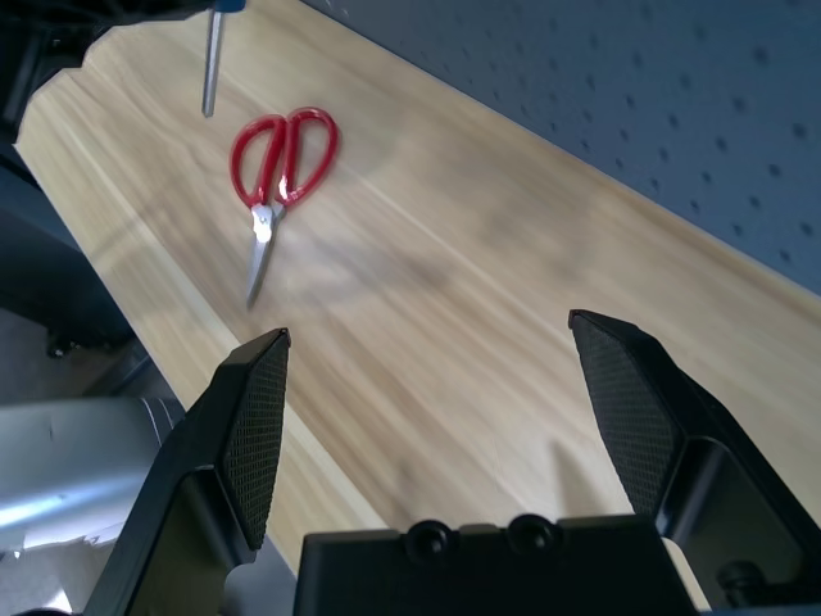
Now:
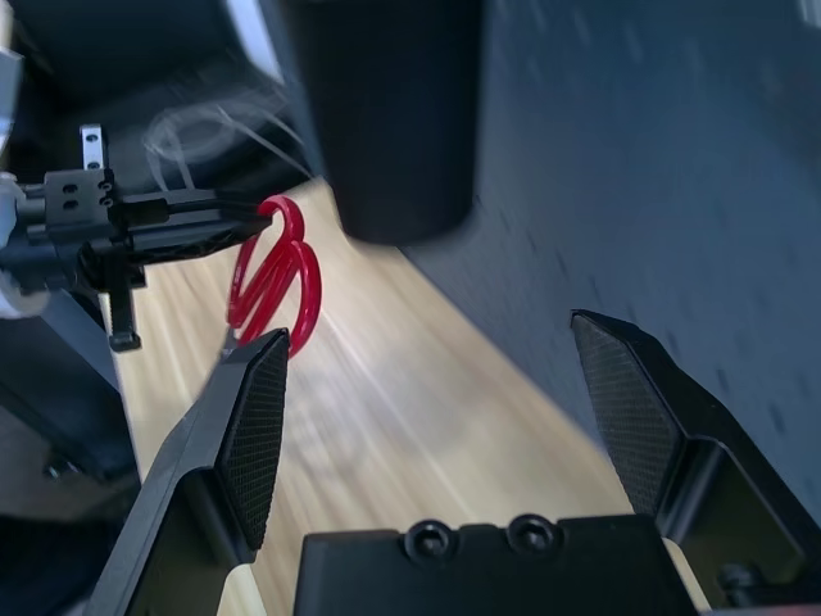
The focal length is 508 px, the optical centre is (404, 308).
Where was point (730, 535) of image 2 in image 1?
on the gripper
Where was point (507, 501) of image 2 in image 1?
[465, 193]
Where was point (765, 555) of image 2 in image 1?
on the gripper
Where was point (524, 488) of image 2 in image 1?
[480, 179]
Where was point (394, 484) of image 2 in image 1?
[356, 209]
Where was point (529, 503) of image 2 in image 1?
[486, 190]
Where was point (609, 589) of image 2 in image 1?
on the gripper
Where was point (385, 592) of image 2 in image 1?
on the gripper
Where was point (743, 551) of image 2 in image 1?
on the gripper
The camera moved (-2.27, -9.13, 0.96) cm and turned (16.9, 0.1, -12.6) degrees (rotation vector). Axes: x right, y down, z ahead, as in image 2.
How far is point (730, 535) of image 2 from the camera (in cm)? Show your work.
Match in image 1: it moves with the camera, so can't triangulate
Estimated depth ≈ 7.6 cm
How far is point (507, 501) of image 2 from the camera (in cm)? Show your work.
Match in image 1: (465, 193)
Lens distortion: small
Without the rotation = (465, 193) rotated by (-16.9, -0.1, 12.6) degrees = (470, 359)
Parallax in y = 359 - 501 = -142 px
Pixels from centre = 359 - 308 = 51 px
Depth = (focal length * move down - pixels from centre * move ahead) / parallax = (508 * (-9.13) - 51 * 0.96) / (-142) = (-4638.04 - 48.96) / (-142) = -4687 / (-142) = 33.0 cm
